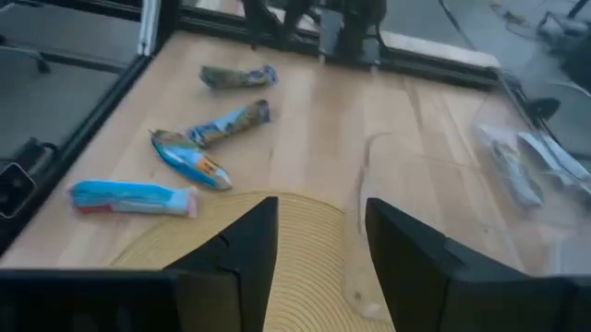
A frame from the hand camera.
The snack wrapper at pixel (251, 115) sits 33.7 centimetres from the gripper's fingertips.
